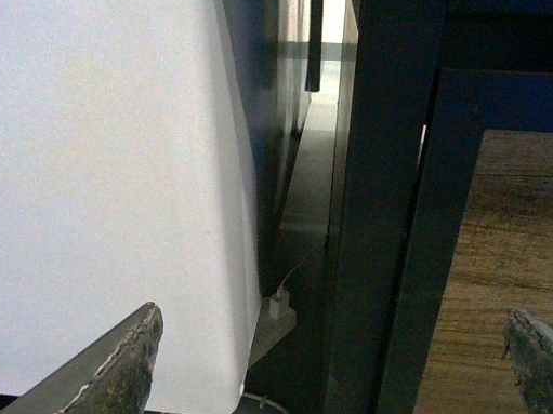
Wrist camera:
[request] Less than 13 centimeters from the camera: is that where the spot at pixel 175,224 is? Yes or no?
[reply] no
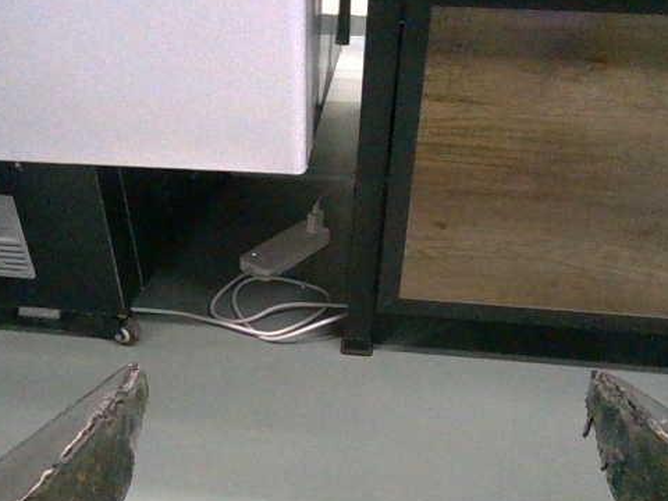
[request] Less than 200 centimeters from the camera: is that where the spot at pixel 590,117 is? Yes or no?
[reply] yes
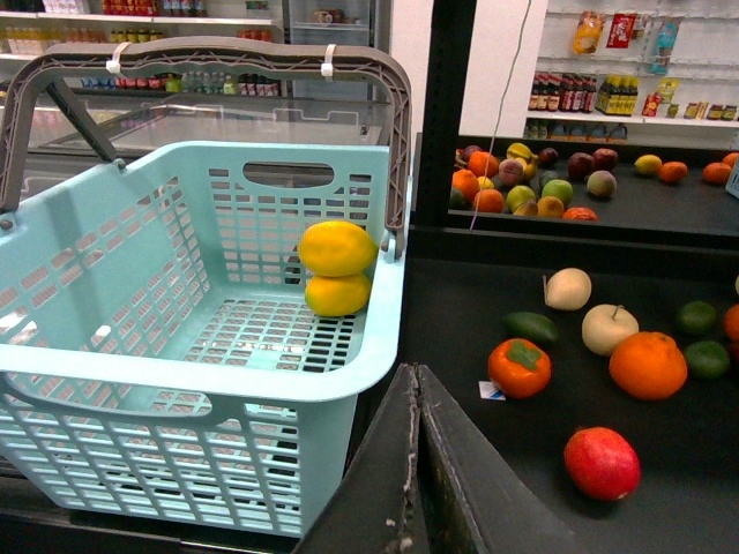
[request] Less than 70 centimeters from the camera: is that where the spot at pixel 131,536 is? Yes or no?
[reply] yes
